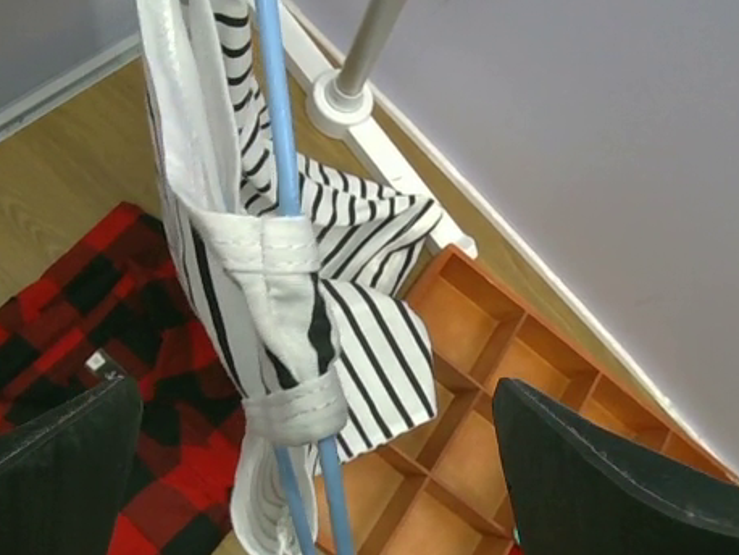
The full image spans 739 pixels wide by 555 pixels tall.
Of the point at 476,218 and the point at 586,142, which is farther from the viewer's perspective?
the point at 476,218

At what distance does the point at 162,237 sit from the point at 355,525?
0.888 ft

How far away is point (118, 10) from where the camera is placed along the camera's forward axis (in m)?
0.559

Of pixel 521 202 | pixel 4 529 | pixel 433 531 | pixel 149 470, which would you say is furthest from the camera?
pixel 521 202

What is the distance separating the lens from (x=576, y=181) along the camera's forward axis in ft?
1.793

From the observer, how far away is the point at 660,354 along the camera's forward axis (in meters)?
0.604

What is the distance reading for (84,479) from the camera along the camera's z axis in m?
0.115

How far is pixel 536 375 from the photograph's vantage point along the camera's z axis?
577mm

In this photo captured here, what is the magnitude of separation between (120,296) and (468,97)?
33.8cm

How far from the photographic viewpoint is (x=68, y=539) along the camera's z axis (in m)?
0.107

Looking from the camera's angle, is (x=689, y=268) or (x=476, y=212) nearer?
(x=689, y=268)

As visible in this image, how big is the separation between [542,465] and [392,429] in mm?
336

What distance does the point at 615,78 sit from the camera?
464mm

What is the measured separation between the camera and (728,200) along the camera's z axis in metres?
0.464

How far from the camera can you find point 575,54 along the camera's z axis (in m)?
0.473

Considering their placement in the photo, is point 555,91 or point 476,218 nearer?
point 555,91

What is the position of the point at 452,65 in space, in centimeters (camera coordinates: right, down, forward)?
(7.1, -18.1, 55.7)

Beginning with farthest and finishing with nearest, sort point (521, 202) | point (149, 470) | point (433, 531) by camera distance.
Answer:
point (521, 202), point (433, 531), point (149, 470)

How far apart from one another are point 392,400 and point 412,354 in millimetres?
39

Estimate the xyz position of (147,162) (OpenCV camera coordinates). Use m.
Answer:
(-0.185, -0.096, 0.526)

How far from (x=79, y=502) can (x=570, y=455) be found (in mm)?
88

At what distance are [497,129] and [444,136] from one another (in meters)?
0.065

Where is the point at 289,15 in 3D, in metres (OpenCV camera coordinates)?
(-0.074, -0.241, 0.592)
